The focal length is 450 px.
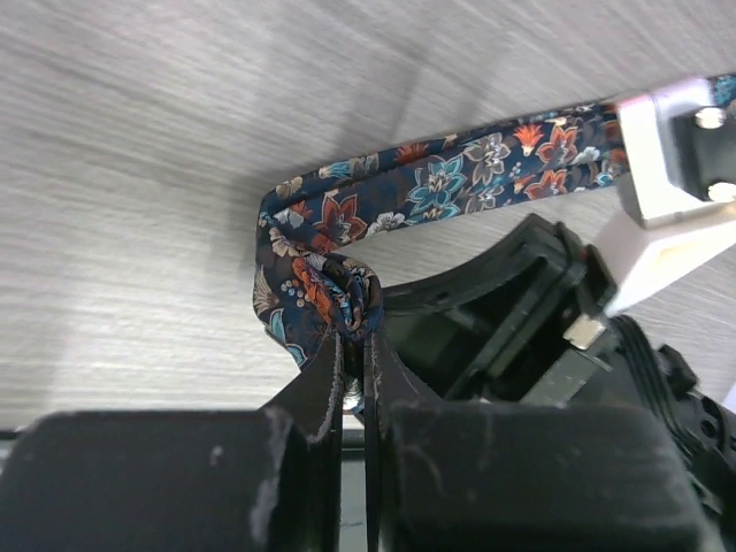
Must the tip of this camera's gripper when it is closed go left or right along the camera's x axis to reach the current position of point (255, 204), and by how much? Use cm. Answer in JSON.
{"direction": "left", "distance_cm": 5.1}

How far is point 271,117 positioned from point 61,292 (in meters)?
0.12

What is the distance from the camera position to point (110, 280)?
0.20 metres

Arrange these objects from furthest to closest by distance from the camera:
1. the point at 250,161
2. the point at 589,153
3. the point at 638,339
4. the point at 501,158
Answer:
the point at 589,153 > the point at 501,158 > the point at 250,161 > the point at 638,339

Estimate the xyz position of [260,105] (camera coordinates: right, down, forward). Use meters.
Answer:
(-0.049, -0.077, 0.201)

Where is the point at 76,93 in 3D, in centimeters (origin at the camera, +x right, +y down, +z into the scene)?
(-11.0, -7.0, 16.8)

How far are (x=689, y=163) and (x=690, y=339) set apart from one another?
1.650 ft

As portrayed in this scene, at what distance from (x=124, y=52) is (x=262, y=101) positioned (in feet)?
0.18

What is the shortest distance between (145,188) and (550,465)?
0.657ft

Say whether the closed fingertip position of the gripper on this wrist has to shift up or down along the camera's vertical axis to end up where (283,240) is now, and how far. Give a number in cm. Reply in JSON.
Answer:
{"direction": "up", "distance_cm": 3.3}

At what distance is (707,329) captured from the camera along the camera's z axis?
1.771 feet

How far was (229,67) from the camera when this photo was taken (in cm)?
18.9

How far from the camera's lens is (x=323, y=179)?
0.22 metres

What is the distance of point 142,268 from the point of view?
0.20 meters

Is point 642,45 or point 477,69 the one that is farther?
point 642,45

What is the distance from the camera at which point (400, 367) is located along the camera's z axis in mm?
105

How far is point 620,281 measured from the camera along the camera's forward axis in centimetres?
14.2

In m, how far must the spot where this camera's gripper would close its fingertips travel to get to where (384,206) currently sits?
0.10

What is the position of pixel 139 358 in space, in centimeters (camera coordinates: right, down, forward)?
(-11.3, 3.9, 22.0)

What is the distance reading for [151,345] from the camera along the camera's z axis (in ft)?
0.72

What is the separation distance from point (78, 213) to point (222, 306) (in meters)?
0.08

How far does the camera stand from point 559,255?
0.449 feet

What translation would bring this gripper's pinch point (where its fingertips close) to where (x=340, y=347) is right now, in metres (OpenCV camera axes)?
(-0.004, 0.001, -0.027)

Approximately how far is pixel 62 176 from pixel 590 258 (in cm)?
20.2

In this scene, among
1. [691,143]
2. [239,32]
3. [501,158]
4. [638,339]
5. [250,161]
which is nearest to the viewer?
[691,143]

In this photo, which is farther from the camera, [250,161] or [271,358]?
[271,358]

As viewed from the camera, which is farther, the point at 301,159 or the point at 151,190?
the point at 301,159
